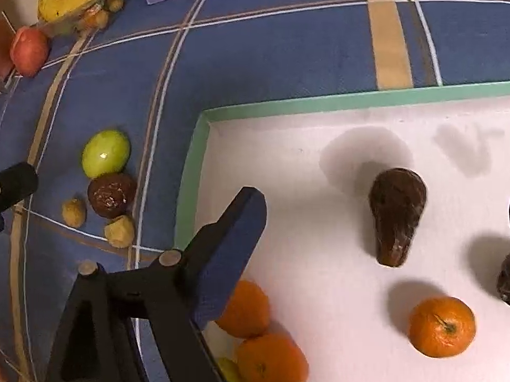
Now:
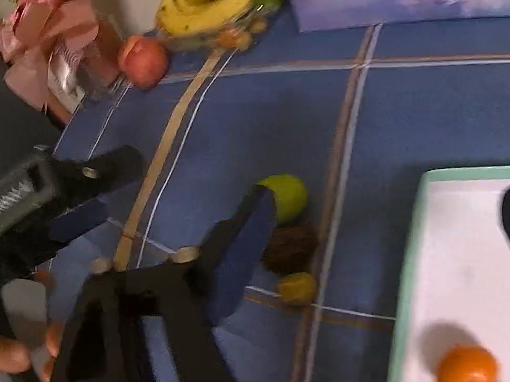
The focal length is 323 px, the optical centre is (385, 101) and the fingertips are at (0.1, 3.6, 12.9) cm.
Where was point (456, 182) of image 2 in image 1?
[234, 121]
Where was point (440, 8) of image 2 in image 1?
out of view
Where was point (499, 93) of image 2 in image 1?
[299, 38]
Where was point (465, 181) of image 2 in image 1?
[241, 119]
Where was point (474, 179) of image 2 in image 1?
[249, 118]
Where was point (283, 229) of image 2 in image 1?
[107, 178]
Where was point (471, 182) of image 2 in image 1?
[252, 120]
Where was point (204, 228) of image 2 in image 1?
[70, 191]
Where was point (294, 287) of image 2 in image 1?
[113, 229]
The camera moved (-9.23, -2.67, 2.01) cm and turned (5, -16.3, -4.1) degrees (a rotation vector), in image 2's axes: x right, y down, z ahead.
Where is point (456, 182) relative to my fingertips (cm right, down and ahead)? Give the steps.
In image 1: (234, 121)
Lens distortion: too large to triangulate
Estimated depth ~ 20.9 cm
Right of the camera ~ 4.7 cm
Down from the camera ~ 5.4 cm
From the fingertips = (right, down, depth) - fingertips = (4.7, 5.4, 20.9) - (0.1, 3.6, 12.9) = (4.6, 1.8, 8.0) cm
Would closing now pinch that exact spot? no
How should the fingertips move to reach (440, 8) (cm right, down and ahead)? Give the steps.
In image 1: out of view, so can't triangulate
Estimated depth ~ 34.1 cm
Right of the camera ~ 6.1 cm
Down from the camera ~ -10.2 cm
From the fingertips = (right, down, depth) - fingertips = (6.1, -10.2, 34.1) - (0.1, 3.6, 12.9) = (6.0, -13.8, 21.2) cm
Would closing now pinch that exact spot? no
